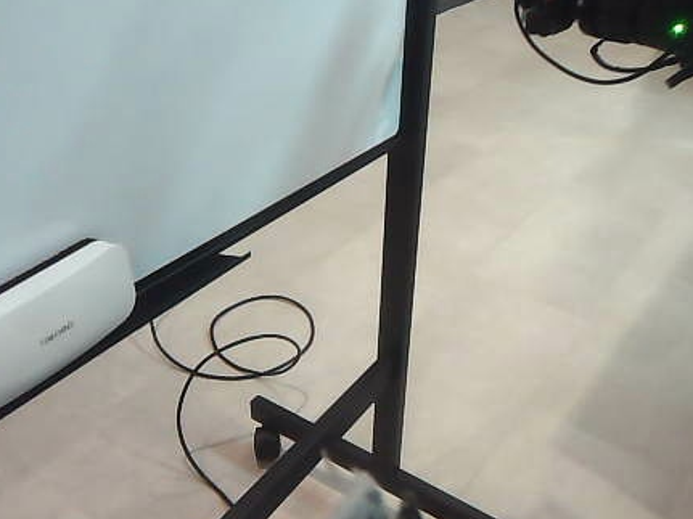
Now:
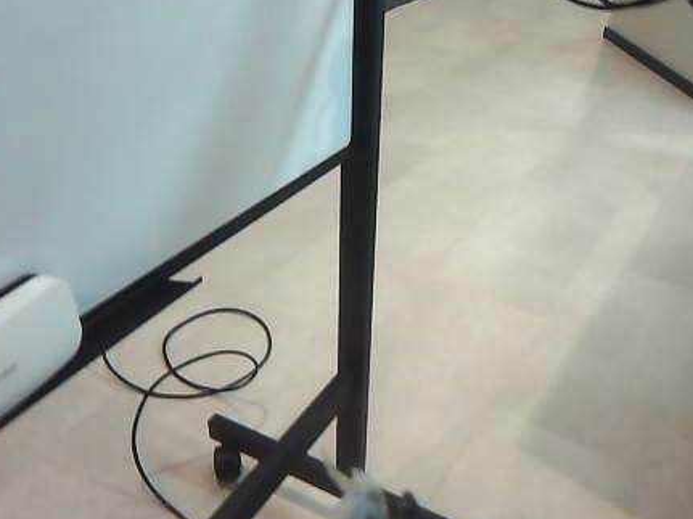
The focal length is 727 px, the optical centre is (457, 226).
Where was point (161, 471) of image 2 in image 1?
[203, 448]
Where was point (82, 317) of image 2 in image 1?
[137, 283]
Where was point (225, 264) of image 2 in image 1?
[273, 252]
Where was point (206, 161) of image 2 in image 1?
[258, 141]
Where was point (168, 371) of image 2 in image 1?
[213, 353]
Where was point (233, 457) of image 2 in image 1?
[273, 438]
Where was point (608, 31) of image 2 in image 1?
hidden
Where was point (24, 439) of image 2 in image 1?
[76, 410]
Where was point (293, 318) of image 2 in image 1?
[336, 308]
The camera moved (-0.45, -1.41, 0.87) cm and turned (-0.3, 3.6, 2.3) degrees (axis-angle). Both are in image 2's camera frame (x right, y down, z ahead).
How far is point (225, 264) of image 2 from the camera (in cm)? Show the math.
In image 1: (273, 252)
Lens distortion: small
With the camera's turn undone = (273, 252) rotated by (0.3, -3.6, -2.3) degrees = (225, 257)
Disparity in y = 257 - 264 = -7 px, too small to triangulate
Depth: about 172.7 cm
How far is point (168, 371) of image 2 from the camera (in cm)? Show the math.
In image 1: (213, 353)
Lens distortion: small
With the camera's turn undone = (213, 353) rotated by (0.3, -3.6, -2.3) degrees = (167, 363)
Disparity in y = 363 - 371 = -8 px, too small to triangulate
Depth: about 141.2 cm
